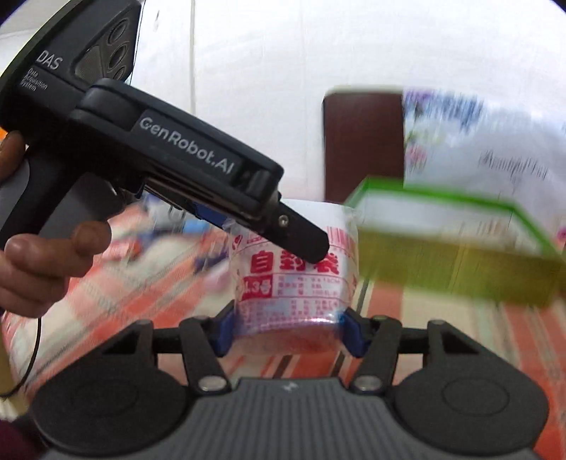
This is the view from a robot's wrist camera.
checked tablecloth pixel = 148,293
